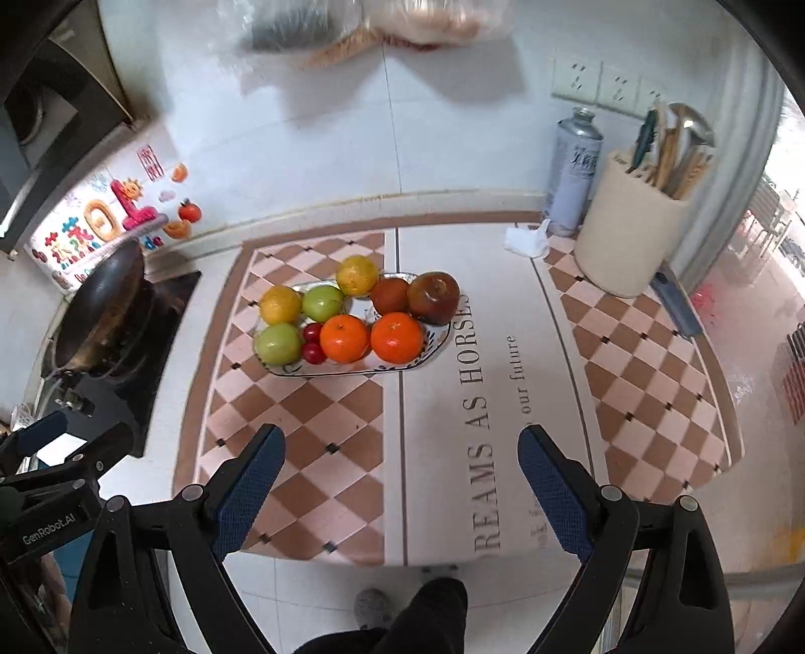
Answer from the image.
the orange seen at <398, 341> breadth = 0.06 meters
